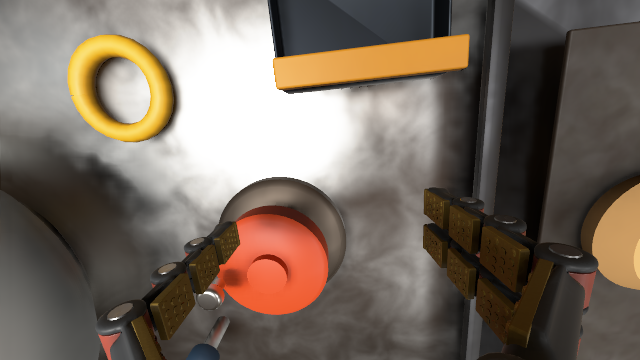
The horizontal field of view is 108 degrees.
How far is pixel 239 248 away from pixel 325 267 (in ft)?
0.268

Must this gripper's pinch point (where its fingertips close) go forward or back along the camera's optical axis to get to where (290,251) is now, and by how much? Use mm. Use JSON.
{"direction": "forward", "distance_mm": 47}

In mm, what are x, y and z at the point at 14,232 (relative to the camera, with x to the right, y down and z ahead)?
(-280, 48, 214)

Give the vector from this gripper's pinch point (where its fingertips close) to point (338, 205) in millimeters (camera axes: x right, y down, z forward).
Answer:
(15, -3, 103)

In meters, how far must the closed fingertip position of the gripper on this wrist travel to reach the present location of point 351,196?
0.105

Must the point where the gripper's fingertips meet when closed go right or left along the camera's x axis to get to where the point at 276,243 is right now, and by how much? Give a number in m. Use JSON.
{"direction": "left", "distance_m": 0.046}

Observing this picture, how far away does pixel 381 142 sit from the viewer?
24.9cm

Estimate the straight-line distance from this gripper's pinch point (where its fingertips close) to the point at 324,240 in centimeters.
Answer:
7.3

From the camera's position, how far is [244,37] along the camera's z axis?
230mm

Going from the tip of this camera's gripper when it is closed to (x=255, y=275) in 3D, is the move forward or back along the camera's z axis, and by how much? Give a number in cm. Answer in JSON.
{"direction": "forward", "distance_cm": 4.4}

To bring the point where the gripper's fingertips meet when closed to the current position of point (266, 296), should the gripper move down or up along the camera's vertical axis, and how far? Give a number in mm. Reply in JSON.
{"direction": "down", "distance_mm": 80}

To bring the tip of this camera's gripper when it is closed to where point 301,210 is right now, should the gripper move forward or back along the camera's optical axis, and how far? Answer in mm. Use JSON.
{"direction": "forward", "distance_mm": 85}

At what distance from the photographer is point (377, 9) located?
0.216 metres

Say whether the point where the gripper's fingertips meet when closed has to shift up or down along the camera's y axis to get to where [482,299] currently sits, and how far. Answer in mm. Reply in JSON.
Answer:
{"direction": "down", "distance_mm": 21}

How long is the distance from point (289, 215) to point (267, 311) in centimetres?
10.2

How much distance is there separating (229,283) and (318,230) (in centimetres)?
10.0

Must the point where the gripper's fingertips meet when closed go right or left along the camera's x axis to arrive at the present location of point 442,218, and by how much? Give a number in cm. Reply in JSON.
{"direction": "right", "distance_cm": 6.5}

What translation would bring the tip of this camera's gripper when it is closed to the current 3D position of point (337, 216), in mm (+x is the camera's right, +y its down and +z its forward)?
(13, 8, 92)

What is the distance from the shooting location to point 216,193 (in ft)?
0.894

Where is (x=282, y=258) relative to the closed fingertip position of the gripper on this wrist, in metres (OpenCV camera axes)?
(-0.041, 0.039, 0.049)
